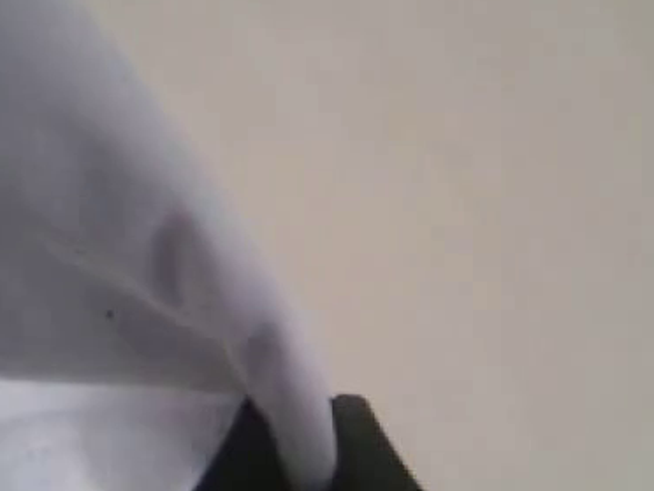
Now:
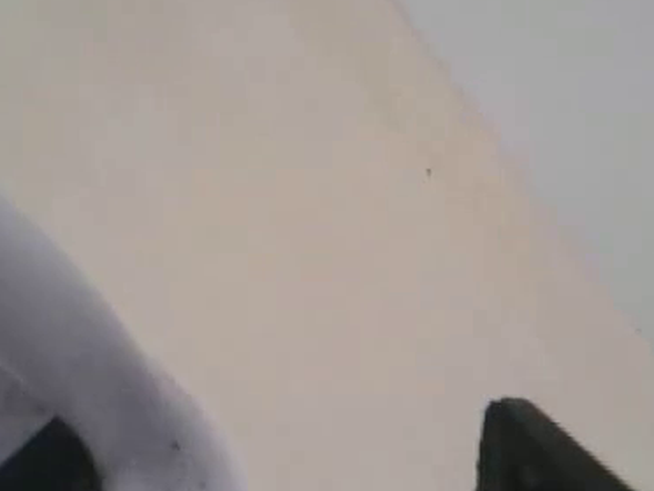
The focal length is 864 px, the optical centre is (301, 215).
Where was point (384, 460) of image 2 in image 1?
[644, 431]
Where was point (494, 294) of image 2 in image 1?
out of view
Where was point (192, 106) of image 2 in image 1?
[521, 92]
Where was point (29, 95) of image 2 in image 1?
[396, 70]
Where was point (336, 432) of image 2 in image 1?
[605, 396]
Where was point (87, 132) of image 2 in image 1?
[435, 105]
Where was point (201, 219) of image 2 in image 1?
[515, 190]
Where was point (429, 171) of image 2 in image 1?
out of view
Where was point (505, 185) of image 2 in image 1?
out of view
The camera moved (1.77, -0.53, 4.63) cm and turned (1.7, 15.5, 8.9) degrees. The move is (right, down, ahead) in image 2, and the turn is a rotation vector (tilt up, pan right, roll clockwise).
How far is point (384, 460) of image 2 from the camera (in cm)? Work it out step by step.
In image 1: (644, 431)
Lens distortion: small
With the camera's turn undone = (644, 431) rotated by (-1.7, -15.5, -8.9) degrees = (425, 407)
Parallax in y = 407 - 460 = -53 px
Pixels from centre = 407 - 215 = 192 px
Depth = (focal length · move down - pixels from centre · move ahead) / parallax = (864 · (-0.53) - 192 · 4.63) / (-53) = (-457.92 - 888.96) / (-53) = -1346.88 / (-53) = 25.4 cm
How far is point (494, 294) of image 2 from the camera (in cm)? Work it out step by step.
In image 1: out of view, so can't triangulate
Estimated depth ≈ 30.5 cm
